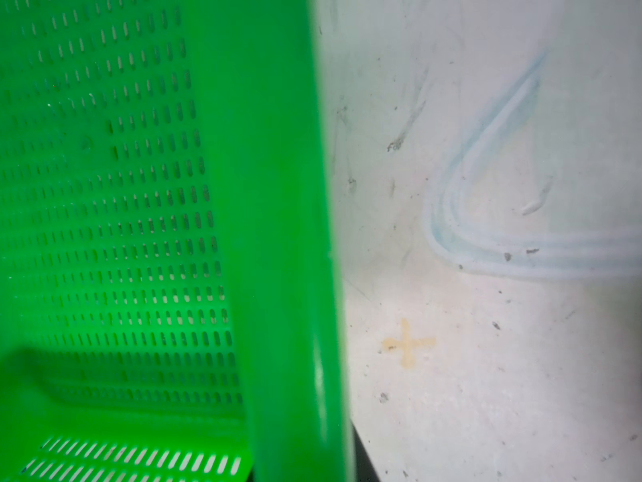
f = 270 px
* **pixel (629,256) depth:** 4.5 inches
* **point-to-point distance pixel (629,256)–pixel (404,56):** 4.6 inches
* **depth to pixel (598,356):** 4.7 inches
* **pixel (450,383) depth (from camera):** 5.2 inches
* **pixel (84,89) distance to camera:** 5.3 inches
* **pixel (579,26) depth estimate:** 4.3 inches
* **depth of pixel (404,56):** 4.7 inches
